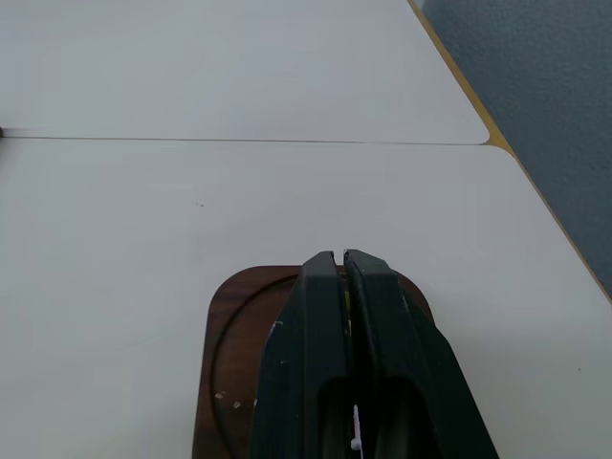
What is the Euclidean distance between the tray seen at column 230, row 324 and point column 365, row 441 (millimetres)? about 80 mm
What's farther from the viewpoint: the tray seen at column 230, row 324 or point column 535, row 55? point column 535, row 55
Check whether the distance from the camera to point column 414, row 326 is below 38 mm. no
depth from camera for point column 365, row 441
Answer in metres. about 0.065 m
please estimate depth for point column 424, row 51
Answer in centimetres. about 34.6 cm
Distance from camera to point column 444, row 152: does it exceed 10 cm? yes
